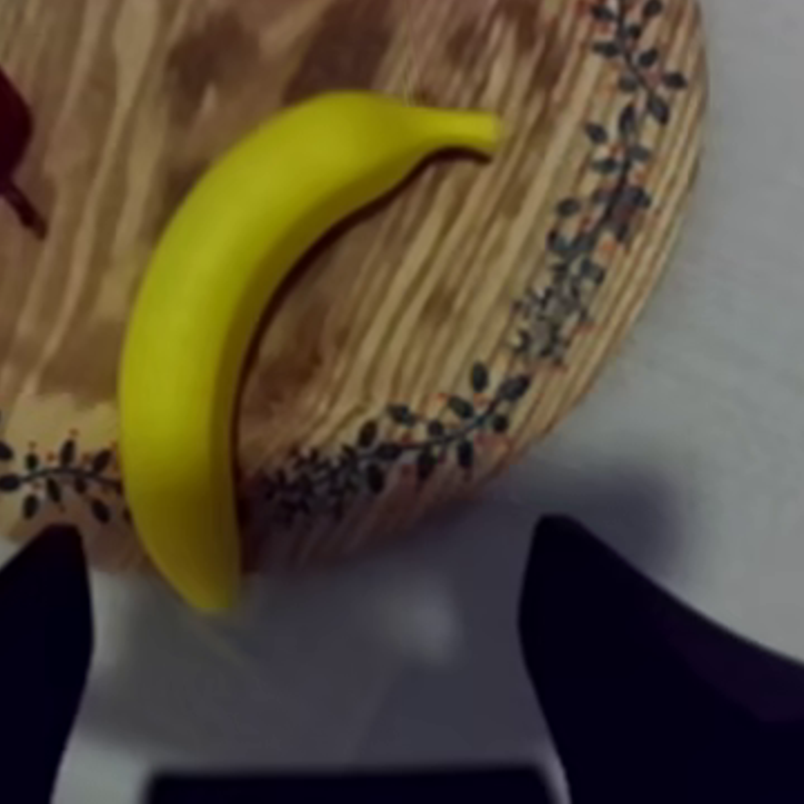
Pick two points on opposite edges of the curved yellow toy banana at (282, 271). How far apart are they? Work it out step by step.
Physical span ≈ 13.6 cm
Opposite edges: (134, 525), (384, 97)
Span in pixels = √((384 - 134)² + (525 - 97)²) = 496 px
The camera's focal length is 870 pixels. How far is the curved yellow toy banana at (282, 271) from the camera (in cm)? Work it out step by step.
Distance = focal length · physical span / span in pixels = 870 · 13.6 / 496 = 23.9 cm
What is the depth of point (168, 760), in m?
0.272
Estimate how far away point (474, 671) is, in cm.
25.3
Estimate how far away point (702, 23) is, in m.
0.237
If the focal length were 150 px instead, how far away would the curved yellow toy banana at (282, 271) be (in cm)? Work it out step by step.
Distance = focal length · physical span / span in pixels = 150 · 13.6 / 496 = 4.1 cm
